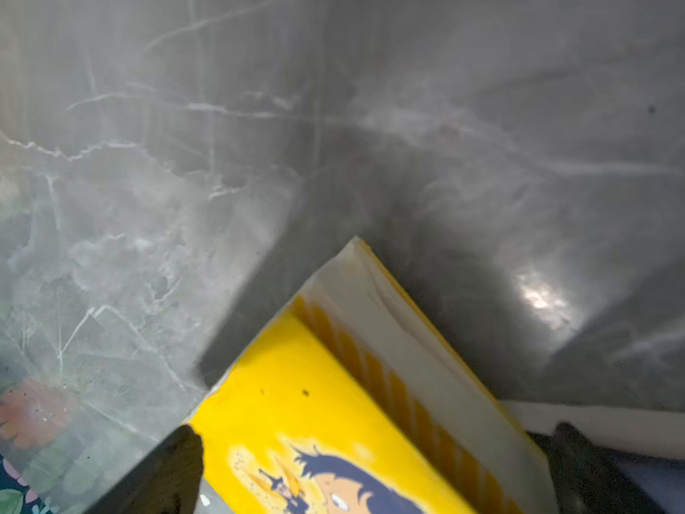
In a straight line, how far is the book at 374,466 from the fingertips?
0.7 cm
